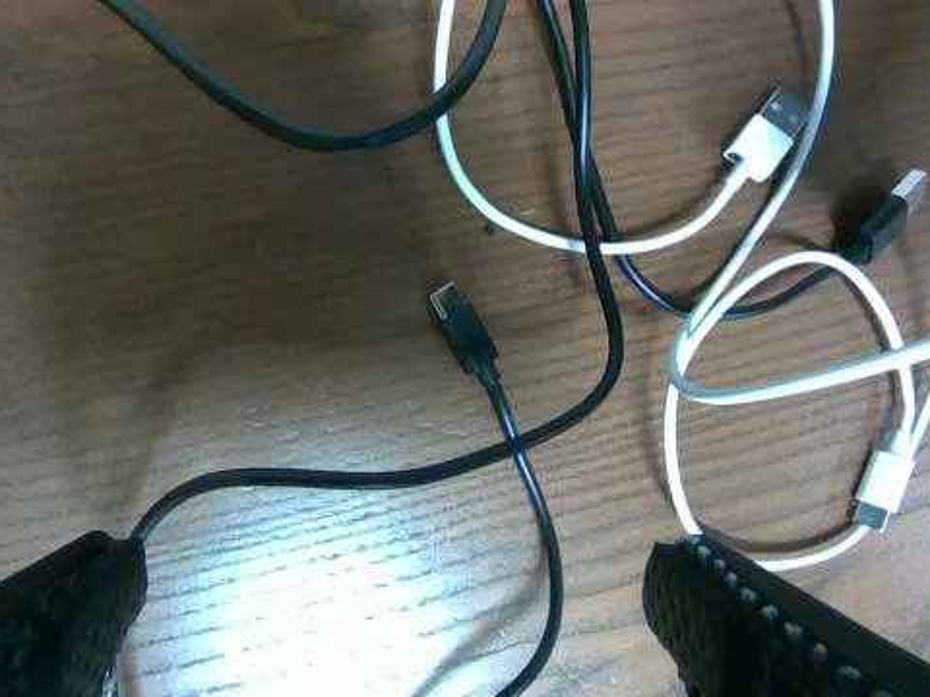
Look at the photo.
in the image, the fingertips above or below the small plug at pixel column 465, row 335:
below
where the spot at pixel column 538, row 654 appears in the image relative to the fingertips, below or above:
below
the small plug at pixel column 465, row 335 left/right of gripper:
right
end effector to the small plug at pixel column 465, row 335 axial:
7.4 centimeters
